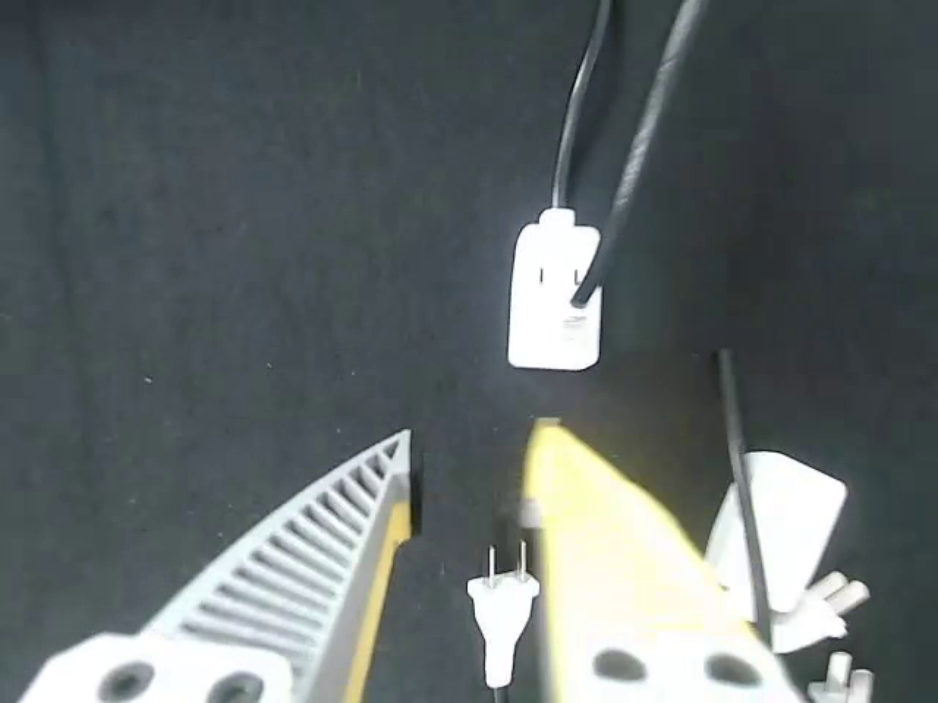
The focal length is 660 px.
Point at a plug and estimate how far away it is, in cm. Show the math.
Pixel: (503, 596)
Endpoints: (476, 621), (531, 610)
Size in pixels = √((531 − 476)² + (621 − 610)²) = 56 px
Actual size ≈ 2.1 cm
Depth = focal length × actual size / size in pixels = 660 × 2.1 / 56 = 24.8 cm
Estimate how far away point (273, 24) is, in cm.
24.8
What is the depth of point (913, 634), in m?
0.245
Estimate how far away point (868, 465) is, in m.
0.246
